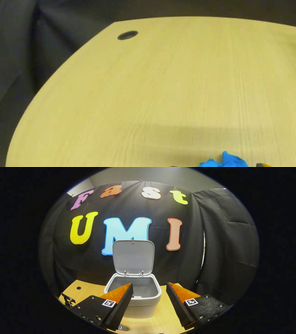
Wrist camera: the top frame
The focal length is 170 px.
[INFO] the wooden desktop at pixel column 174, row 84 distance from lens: 24.8 centimeters
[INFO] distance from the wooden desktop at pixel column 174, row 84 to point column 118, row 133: 11.4 centimeters
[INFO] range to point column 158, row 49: 34.5 centimeters
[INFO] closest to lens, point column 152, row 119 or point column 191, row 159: point column 191, row 159
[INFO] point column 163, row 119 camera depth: 20.3 centimeters
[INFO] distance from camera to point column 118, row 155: 17.9 centimeters
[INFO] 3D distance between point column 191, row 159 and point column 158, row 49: 25.8 centimeters
